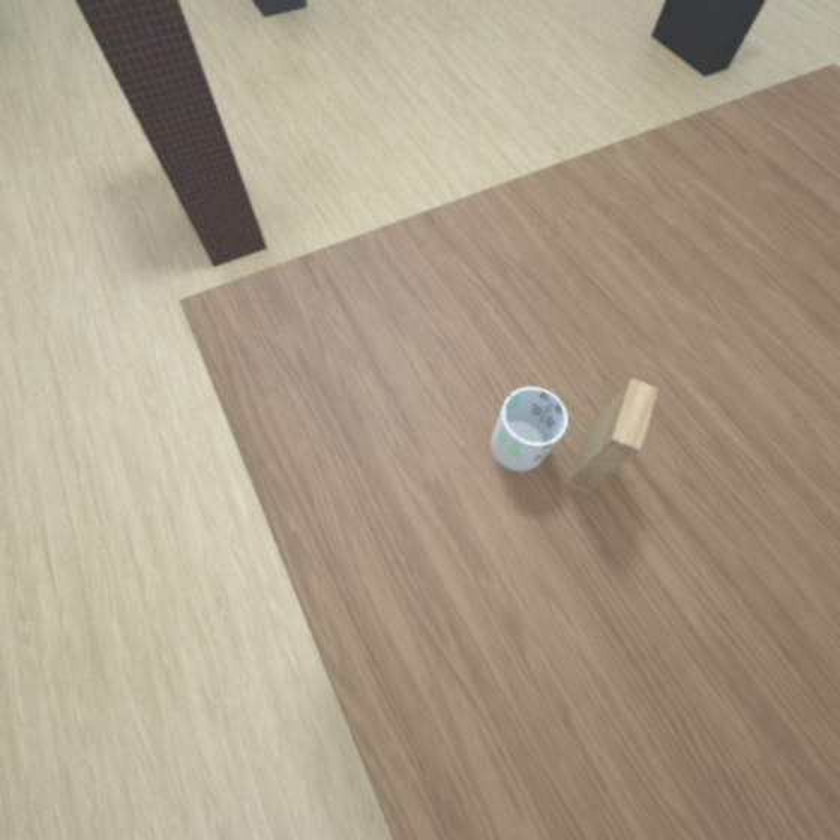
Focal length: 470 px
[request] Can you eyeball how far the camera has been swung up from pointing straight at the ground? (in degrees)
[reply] 25
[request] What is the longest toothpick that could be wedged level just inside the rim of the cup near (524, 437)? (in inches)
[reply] 1.9
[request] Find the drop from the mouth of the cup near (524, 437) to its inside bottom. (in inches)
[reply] 2.3
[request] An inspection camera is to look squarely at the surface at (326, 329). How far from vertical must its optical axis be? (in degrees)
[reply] 0
